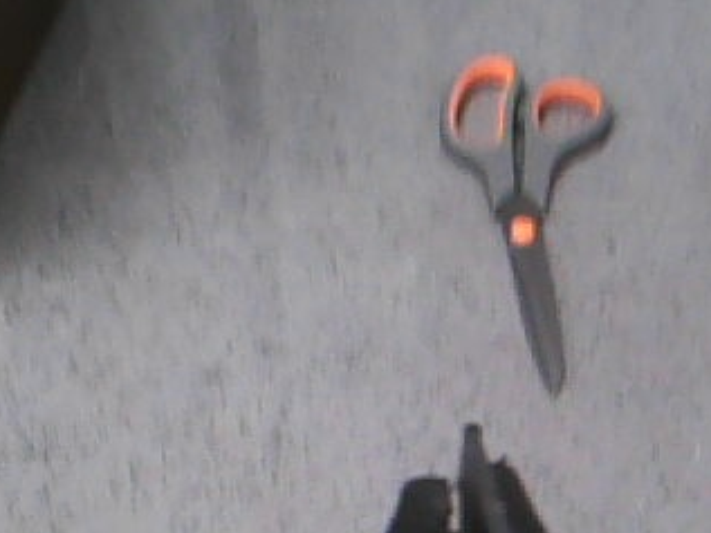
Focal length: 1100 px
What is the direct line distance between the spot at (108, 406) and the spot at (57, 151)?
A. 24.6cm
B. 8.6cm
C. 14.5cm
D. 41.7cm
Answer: C
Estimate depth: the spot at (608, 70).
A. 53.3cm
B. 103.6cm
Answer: A
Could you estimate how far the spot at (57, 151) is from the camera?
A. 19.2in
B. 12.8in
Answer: A
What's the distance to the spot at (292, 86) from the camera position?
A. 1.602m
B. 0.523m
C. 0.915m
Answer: B
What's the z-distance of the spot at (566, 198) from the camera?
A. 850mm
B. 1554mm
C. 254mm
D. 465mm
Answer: D
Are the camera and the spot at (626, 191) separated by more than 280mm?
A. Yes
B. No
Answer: A
